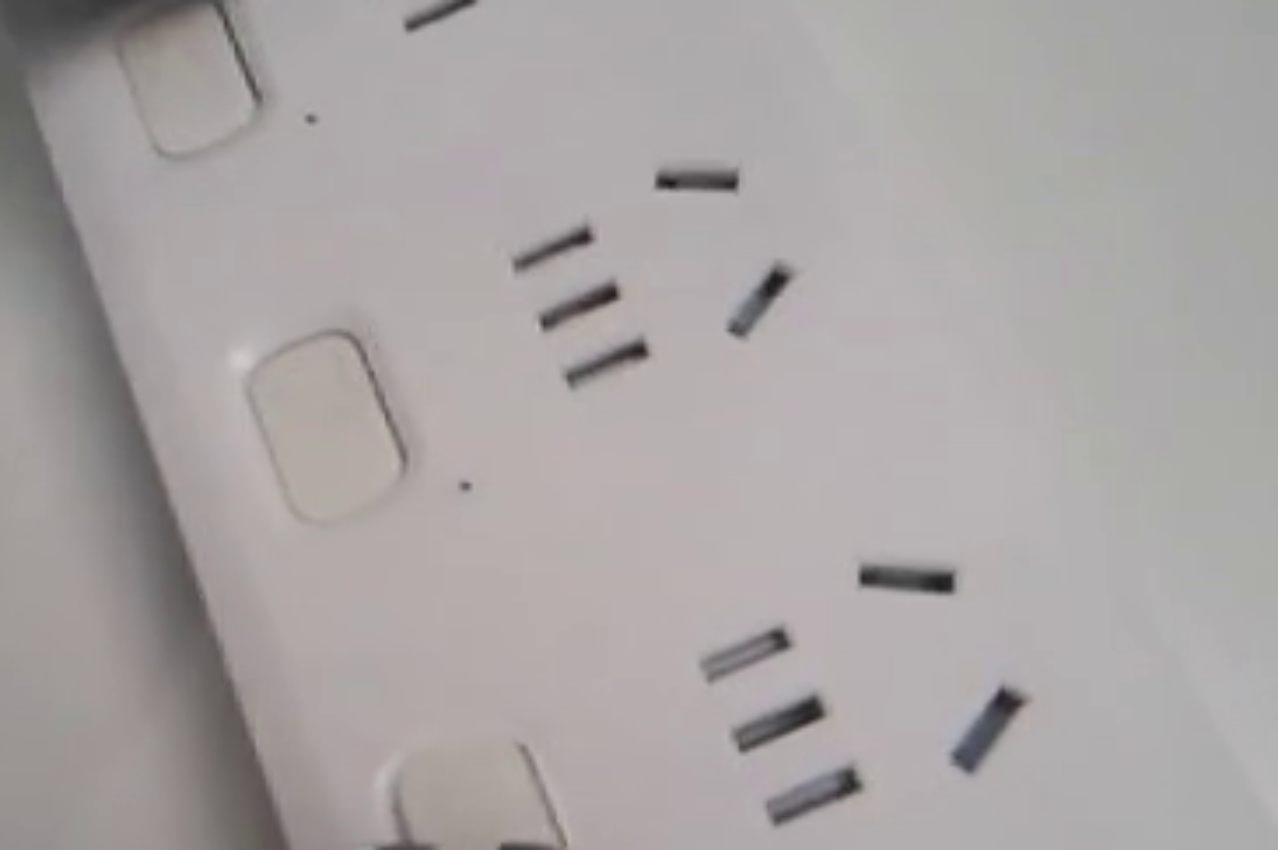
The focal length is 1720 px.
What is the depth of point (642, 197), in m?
0.159
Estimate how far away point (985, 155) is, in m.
0.183
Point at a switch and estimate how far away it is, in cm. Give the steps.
Pixel: (481, 788)
Opposite edges: (398, 828), (539, 786)
Apparent span = √((539 − 398)² + (828 − 786)²) = 147 px
Real span ≈ 1.2 cm
Distance from the camera = focal length × real span / apparent span = 1720 × 1.2 / 147 = 14.0 cm
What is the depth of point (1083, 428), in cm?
17.1
